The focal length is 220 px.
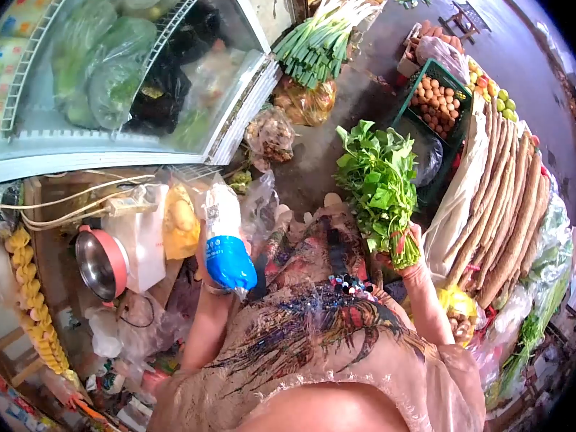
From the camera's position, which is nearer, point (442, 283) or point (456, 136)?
point (442, 283)

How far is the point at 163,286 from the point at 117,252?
359 millimetres

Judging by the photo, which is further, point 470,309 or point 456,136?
point 456,136

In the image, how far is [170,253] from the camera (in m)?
0.744

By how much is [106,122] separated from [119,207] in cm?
21.9

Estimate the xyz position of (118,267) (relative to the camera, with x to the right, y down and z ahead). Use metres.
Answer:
(-0.519, 0.162, 0.523)

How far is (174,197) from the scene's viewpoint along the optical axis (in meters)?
0.691

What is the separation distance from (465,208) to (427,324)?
1.029ft

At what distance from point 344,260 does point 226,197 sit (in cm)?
27.2

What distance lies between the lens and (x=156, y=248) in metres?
0.699

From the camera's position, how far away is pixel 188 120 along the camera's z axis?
631mm

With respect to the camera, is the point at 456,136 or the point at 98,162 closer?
the point at 98,162

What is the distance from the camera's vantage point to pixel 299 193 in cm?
118.2

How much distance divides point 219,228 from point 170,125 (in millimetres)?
466

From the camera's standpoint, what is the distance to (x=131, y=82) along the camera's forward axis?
32.5cm

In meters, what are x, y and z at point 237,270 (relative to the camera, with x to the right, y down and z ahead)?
(-0.067, 0.074, 0.288)

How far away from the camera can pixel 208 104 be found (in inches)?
28.05

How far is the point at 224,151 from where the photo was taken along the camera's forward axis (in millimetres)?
940

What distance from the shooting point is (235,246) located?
30.5 centimetres

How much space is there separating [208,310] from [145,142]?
22.23 inches

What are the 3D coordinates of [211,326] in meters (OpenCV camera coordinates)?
(-0.134, 0.200, 0.345)
